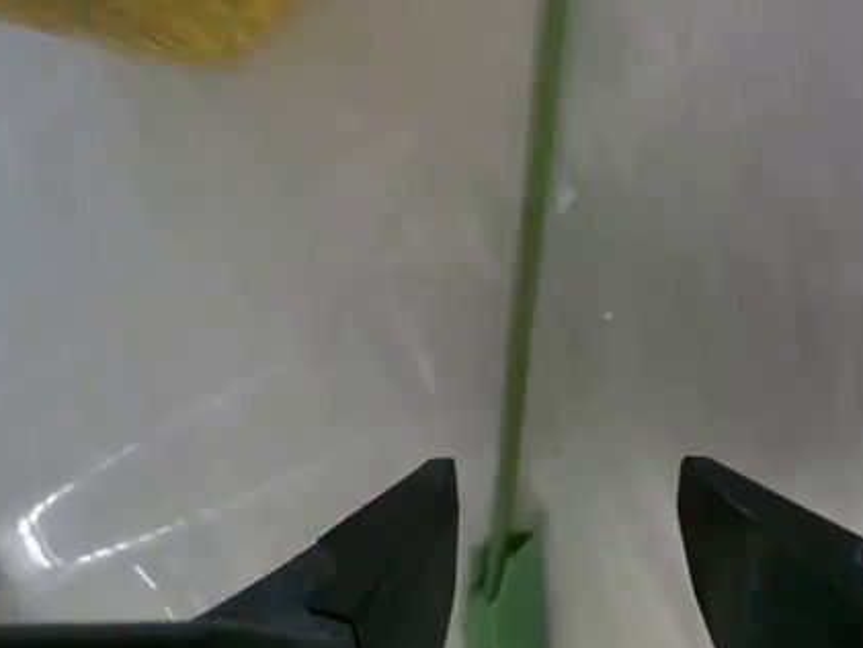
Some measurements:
I need to move sideways to line up with the thin green stem @ 521,351, and the move is 0.007 meters to the left.
In the gripper's forward direction, the gap from the tips to the thin green stem @ 521,351 measures 0.027 meters.
To line up on the thin green stem @ 521,351, the camera view shows the gripper should go up.
